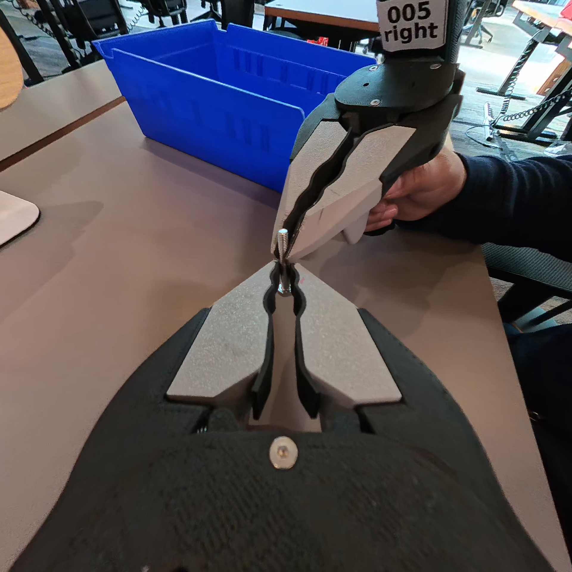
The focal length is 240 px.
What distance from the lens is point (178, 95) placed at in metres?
0.270

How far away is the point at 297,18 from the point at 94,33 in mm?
1875

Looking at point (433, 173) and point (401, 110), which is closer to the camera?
point (401, 110)

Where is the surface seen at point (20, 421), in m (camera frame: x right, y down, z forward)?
(-0.171, 0.087, 0.154)

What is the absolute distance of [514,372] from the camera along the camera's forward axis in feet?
0.645

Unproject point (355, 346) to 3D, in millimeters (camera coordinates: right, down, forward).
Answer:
(23, 20, 79)

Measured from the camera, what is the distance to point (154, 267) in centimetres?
23.1

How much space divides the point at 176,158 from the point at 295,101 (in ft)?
0.723

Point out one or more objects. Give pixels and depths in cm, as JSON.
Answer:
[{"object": "hanging bolt", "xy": [282, 250], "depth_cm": 13.3}, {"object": "blue bin", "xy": [201, 102], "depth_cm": 26.2}, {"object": "bench", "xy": [124, 247], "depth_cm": 24.1}]

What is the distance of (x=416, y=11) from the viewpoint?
0.440 ft

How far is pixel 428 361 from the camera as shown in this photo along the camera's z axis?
19.7cm

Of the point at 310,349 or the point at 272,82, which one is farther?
the point at 272,82

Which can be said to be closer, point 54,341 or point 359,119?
point 359,119

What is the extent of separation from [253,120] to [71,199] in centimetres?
22.6

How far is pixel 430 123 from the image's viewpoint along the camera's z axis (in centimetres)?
13.3

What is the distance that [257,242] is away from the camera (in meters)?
0.258

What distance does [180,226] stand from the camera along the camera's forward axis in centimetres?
26.4

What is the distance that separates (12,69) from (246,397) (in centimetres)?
32.1
